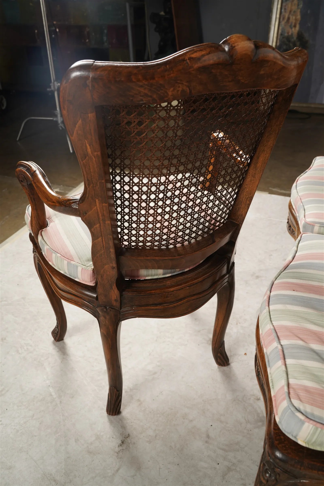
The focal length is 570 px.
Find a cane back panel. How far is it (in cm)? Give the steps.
Pixel: (181, 163)
Edge pixels: (117, 223), (262, 89)
Apparent span = √((262 - 117)² + (223 - 89)²) = 197 px
Physical span ≈ 46.8 cm
Distance from the camera = focal length × physical span / apparent span = 570 × 46.8 / 197 = 135.4 cm
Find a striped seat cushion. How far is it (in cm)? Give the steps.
Pixel: (77, 249)
Edge pixels: (25, 220), (188, 269)
Apparent span = √((188 - 25)² + (269 - 220)²) = 170 px
Physical span ≈ 48.2 cm
Distance from the camera = focal length × physical span / apparent span = 570 × 48.2 / 170 = 161.6 cm
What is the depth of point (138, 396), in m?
1.839
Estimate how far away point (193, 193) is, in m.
1.420
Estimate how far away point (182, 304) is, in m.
1.612
